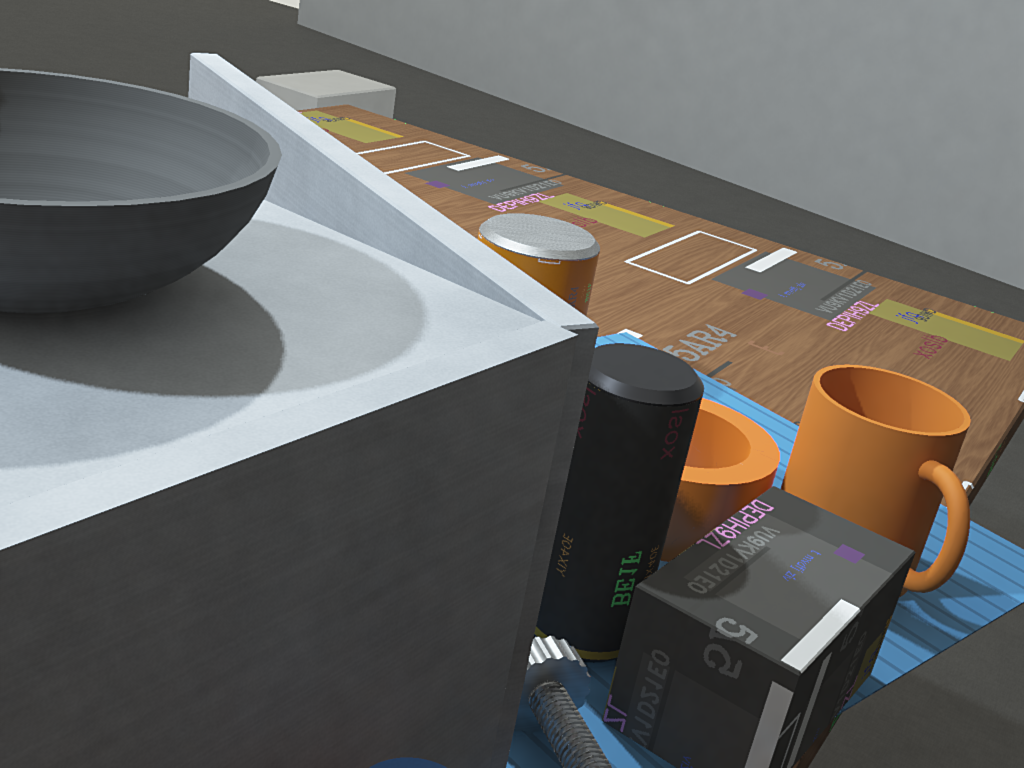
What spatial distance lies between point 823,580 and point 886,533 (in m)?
0.12

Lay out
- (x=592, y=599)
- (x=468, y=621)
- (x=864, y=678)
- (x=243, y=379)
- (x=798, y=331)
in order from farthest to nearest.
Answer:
(x=798, y=331)
(x=864, y=678)
(x=592, y=599)
(x=468, y=621)
(x=243, y=379)

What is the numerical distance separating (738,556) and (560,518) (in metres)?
0.07

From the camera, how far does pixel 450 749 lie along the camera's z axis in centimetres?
36.3

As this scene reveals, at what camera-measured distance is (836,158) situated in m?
3.90

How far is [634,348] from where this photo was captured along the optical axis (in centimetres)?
49.3

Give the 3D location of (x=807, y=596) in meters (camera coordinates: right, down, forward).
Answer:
(0.117, 0.084, 0.462)

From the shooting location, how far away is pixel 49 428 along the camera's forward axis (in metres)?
0.23

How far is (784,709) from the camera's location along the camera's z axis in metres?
0.42

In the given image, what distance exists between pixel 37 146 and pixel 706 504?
1.195 ft

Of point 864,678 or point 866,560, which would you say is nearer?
point 866,560

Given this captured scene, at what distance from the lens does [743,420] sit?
2.147 feet

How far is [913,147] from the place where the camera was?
370.7 centimetres

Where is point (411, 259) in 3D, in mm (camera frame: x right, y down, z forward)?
(-35, -43, 403)

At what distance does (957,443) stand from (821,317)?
1.429ft

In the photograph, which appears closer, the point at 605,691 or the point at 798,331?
the point at 605,691

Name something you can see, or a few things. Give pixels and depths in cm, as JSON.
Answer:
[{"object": "can", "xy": [618, 494], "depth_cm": 47.2}, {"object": "bolt", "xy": [558, 703], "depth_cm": 44.5}]

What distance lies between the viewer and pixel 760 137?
4080 millimetres
